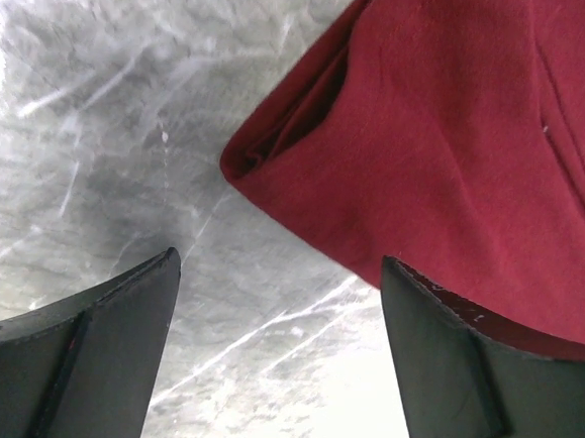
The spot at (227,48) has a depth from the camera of 121 millimeters.
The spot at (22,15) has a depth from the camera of 100 millimeters.
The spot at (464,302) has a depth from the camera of 98 millimeters.
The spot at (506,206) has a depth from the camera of 201 millimeters.
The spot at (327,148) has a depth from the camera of 144 millimeters.
